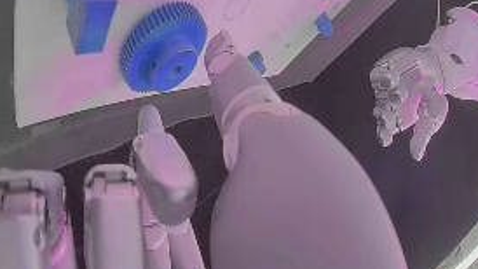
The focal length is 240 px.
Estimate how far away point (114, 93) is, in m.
0.162
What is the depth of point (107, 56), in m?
0.128
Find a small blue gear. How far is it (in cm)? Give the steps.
Pixel: (166, 44)
Opposite edges: (128, 84), (198, 14)
Span in pixels = sqrt((198 - 128)^2 + (84 - 14)^2) = 99 px
True span ≈ 5.6 cm
Depth = focal length * true span / span in pixels = 240 * 5.6 / 99 = 13.6 cm
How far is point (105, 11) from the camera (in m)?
0.072
